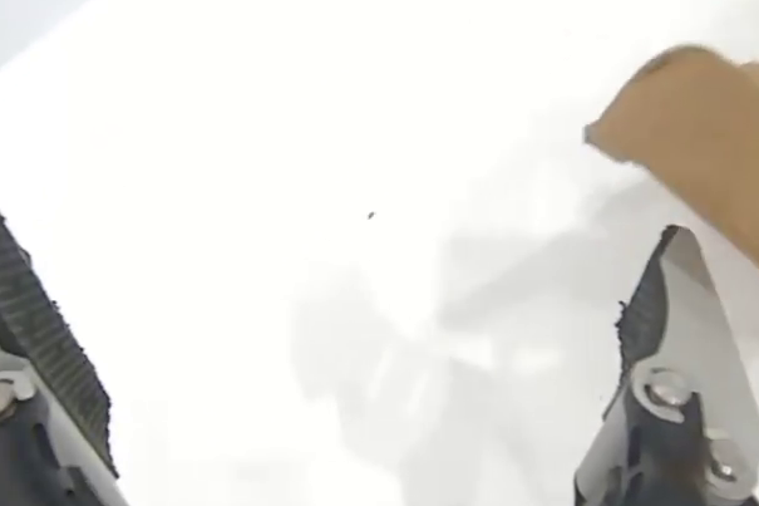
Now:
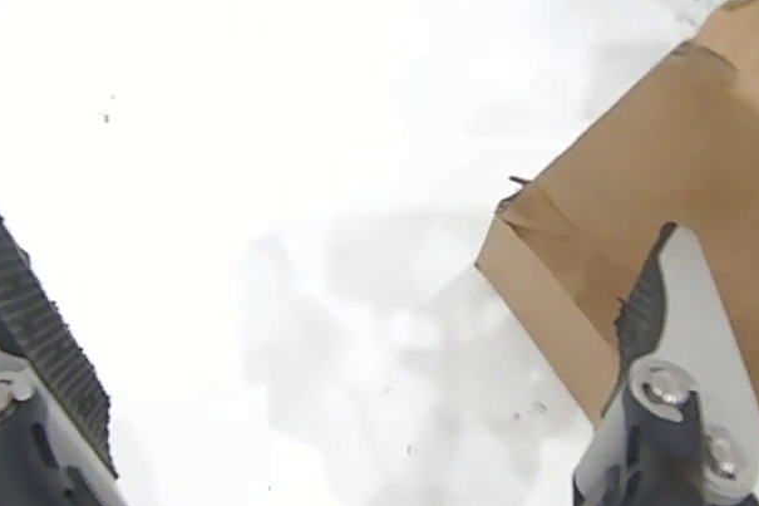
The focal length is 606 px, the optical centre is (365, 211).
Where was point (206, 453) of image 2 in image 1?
[542, 342]
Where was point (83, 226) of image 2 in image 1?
[447, 90]
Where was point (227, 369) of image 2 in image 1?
[580, 264]
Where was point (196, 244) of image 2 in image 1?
[566, 132]
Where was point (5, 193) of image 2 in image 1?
[372, 43]
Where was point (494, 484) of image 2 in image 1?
out of view
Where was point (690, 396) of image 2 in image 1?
on the gripper
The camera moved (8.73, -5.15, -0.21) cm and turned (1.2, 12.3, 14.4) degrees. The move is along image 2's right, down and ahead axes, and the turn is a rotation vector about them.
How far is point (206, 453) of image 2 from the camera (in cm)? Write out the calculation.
Same point in image 1: (542, 342)
Lens distortion: small
Corrected for the turn = (542, 342) rotated by (-1.2, -12.3, -14.4) degrees = (436, 319)
Shift in x = 436 - 206 = 230 px
Pixels from centre = 436 - 365 = 71 px
Depth = (focal length * move right - pixels from centre * move ahead) / shift = (606 * 8.73 - 71 * (-0.21)) / 230 = (5290.38 - (-14.91)) / 230 = 5305.29 / 230 = 23.1 cm
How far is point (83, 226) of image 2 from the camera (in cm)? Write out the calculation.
Same point in image 1: (447, 90)
Lens distortion: small
Corrected for the turn = (447, 90) rotated by (-1.2, -12.3, -14.4) degrees = (287, 103)
Shift in x = 287 - 83 = 204 px
Pixels from centre = 287 - 365 = -78 px
Depth = (focal length * move right - pixels from centre * move ahead) / shift = (606 * 8.73 - (-78) * (-0.21)) / 204 = (5290.38 - 16.38) / 204 = 5274 / 204 = 25.9 cm
